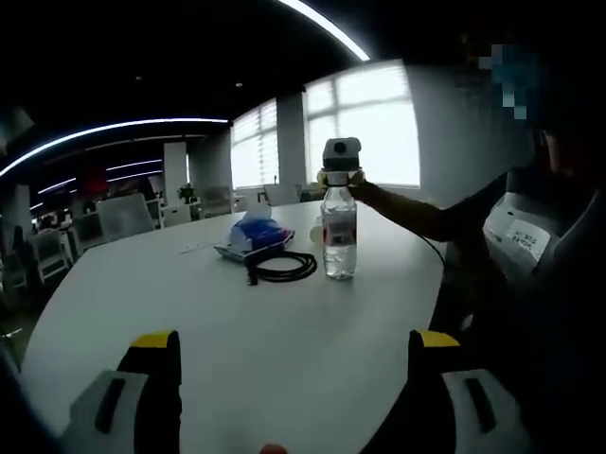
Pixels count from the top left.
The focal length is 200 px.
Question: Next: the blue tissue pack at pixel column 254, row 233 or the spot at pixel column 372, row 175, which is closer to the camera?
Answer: blue tissue pack at pixel column 254, row 233

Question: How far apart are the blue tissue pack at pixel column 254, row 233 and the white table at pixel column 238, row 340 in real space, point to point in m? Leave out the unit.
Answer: 0.29

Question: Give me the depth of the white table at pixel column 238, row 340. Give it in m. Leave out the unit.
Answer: 0.19

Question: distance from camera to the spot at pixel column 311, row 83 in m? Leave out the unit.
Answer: 2.67

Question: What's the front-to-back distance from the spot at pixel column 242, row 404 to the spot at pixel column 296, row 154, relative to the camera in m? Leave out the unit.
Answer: 3.15

